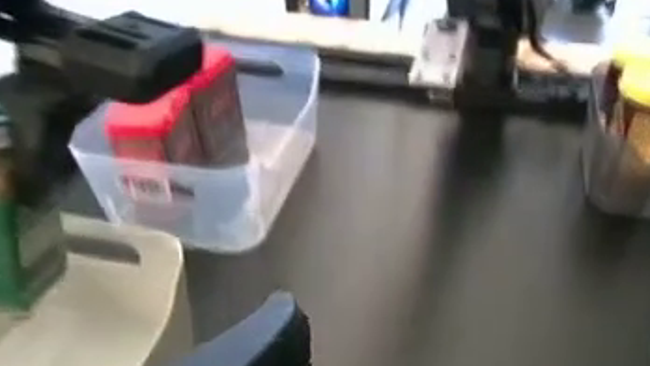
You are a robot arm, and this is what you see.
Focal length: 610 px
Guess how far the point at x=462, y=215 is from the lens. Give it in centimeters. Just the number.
50.3
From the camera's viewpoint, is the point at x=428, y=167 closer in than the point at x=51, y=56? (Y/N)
N
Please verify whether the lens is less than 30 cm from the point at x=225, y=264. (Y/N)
N
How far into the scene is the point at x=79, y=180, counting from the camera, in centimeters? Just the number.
56.6
